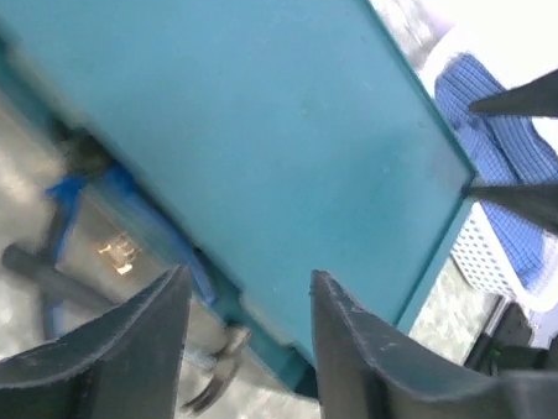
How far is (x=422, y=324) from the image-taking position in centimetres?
59.6

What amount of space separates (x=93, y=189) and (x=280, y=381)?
19.6 cm

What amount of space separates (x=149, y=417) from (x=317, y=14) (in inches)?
11.70

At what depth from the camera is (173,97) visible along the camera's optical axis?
25.7 cm

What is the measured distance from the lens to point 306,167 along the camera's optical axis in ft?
1.004

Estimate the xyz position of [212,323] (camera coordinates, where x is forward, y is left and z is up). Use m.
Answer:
(0.423, 0.059, -0.100)

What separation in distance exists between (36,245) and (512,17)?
0.659m

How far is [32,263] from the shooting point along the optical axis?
0.270m

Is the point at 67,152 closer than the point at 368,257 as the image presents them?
Yes

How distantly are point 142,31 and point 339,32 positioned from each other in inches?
5.77

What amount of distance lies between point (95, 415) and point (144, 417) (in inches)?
1.06

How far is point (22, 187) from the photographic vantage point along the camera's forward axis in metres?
0.352

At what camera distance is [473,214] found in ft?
1.794

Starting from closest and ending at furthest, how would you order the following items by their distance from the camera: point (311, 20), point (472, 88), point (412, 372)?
point (412, 372), point (311, 20), point (472, 88)

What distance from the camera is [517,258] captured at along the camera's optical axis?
0.644 metres

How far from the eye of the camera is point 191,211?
0.253 metres

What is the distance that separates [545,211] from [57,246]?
1.002 feet

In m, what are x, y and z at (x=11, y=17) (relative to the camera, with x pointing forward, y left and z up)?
(0.213, 0.119, 0.085)

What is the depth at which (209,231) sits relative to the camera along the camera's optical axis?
10.15 inches

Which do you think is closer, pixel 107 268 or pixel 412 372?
pixel 412 372

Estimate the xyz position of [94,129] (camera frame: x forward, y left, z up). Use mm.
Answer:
(230, 88, 38)

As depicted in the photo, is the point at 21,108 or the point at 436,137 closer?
the point at 21,108

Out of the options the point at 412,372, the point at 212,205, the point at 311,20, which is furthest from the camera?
the point at 311,20
